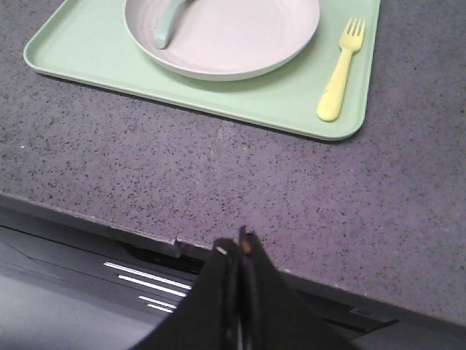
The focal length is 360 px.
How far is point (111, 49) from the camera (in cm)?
41.7
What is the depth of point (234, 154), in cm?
34.6
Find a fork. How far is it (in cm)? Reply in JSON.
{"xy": [329, 107], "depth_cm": 36.3}
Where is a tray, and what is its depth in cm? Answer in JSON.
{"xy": [84, 45], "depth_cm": 42.0}
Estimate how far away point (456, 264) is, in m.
0.291
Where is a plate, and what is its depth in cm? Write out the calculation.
Position in the image: (226, 40)
Opposite edges: (134, 40), (309, 40)
Size in the image = 309 − 134 = 175 px
Real size ≈ 18.9 cm
Depth = focal length × real size / size in the image = 360 × 18.9 / 175 = 38.9 cm
